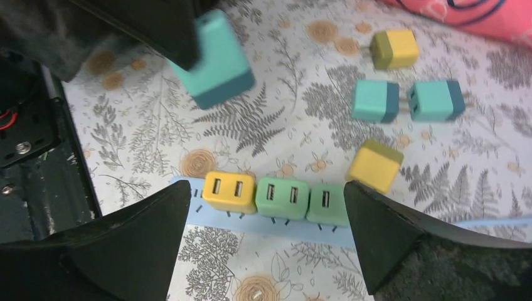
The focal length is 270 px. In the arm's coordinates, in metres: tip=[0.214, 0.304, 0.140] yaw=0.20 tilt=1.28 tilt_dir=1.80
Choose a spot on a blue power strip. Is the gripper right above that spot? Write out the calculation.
Blue power strip: at (282, 227)
Going straight down, the gripper lands at: (274, 209)
Gap right in the image ≈ 0.004 m
Gap up in the image ≈ -0.005 m
Image right, in the arm's axes = (cos(yaw), sin(yaw)) = (cos(0.20), sin(0.20)) = (0.980, 0.199)
Image up, in the arm's axes = (-sin(yaw), cos(yaw)) = (-0.199, 0.980)
Move = gap right × image right + gap up × image up = 0.004 × (0.980, 0.199) + (-0.005) × (-0.199, 0.980) = (0.005, -0.004) m
Target = tip + move = (0.214, 0.304) + (0.005, -0.004) = (0.219, 0.300) m
Length of the move = √(0.005² + (-0.004)²) = 0.006 m
Lined up (within 0.02 m)? 0.006 < 0.02, so yes
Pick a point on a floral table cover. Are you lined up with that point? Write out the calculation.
Floral table cover: at (276, 135)
Going straight down, the gripper lands at: (274, 209)
Gap right in the image ≈ -0.002 m
Gap up in the image ≈ 0.098 m
Image right, in the arm's axes = (cos(yaw), sin(yaw)) = (cos(0.20), sin(0.20)) = (0.980, 0.199)
Image up, in the arm's axes = (-sin(yaw), cos(yaw)) = (-0.199, 0.980)
Move = gap right × image right + gap up × image up = -0.002 × (0.980, 0.199) + 0.098 × (-0.199, 0.980) = (-0.021, 0.096) m
Target = tip + move = (0.214, 0.304) + (-0.021, 0.096) = (0.193, 0.400) m
Length of the move = √((-0.021)² + 0.096²) = 0.098 m
Lined up (within 0.02 m)? 0.098 ≥ 0.02, so no
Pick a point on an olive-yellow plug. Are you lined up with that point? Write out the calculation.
Olive-yellow plug: at (394, 49)
Going straight down, the gripper lands at: (274, 209)
Gap right in the image ≈ 0.136 m
Gap up in the image ≈ 0.189 m
Image right, in the arm's axes = (cos(yaw), sin(yaw)) = (cos(0.20), sin(0.20)) = (0.980, 0.199)
Image up, in the arm's axes = (-sin(yaw), cos(yaw)) = (-0.199, 0.980)
Move = gap right × image right + gap up × image up = 0.136 × (0.980, 0.199) + 0.189 × (-0.199, 0.980) = (0.096, 0.212) m
Target = tip + move = (0.214, 0.304) + (0.096, 0.212) = (0.310, 0.516) m
Length of the move = √(0.096² + 0.212²) = 0.233 m
Lined up (within 0.02 m)? 0.233 ≥ 0.02, so no
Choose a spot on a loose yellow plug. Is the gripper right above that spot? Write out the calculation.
Loose yellow plug: at (375, 166)
Going straight down, the gripper lands at: (274, 209)
Gap right in the image ≈ 0.095 m
Gap up in the image ≈ 0.049 m
Image right, in the arm's axes = (cos(yaw), sin(yaw)) = (cos(0.20), sin(0.20)) = (0.980, 0.199)
Image up, in the arm's axes = (-sin(yaw), cos(yaw)) = (-0.199, 0.980)
Move = gap right × image right + gap up × image up = 0.095 × (0.980, 0.199) + 0.049 × (-0.199, 0.980) = (0.083, 0.067) m
Target = tip + move = (0.214, 0.304) + (0.083, 0.067) = (0.297, 0.371) m
Length of the move = √(0.083² + 0.067²) = 0.107 m
Lined up (within 0.02 m)? 0.107 ≥ 0.02, so no
